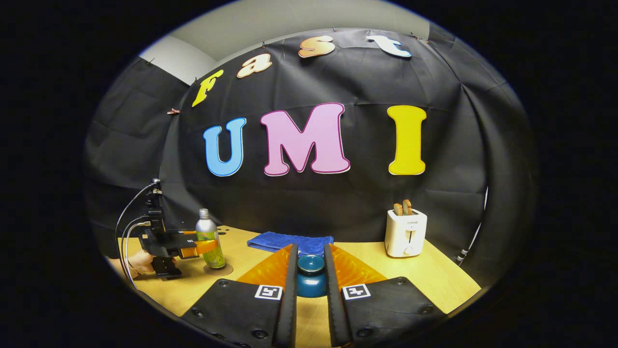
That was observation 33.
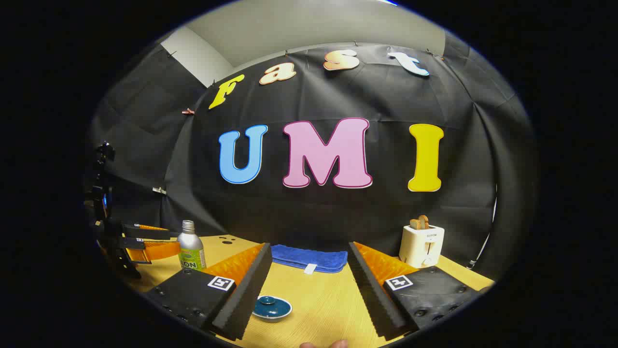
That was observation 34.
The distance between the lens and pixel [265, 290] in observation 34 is three hundred eleven millimetres.
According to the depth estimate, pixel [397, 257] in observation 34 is five hundred fifteen millimetres from the camera.
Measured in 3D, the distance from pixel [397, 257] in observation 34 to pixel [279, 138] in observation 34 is eight hundred thirty-nine millimetres.
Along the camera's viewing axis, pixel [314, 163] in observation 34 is six hundred sixty-two millimetres out.
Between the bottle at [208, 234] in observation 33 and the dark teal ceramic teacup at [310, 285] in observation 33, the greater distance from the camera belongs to the bottle.
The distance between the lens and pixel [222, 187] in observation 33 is seven hundred ninety-nine millimetres.
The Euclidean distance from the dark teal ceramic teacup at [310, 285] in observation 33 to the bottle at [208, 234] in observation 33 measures three hundred eighty-two millimetres.
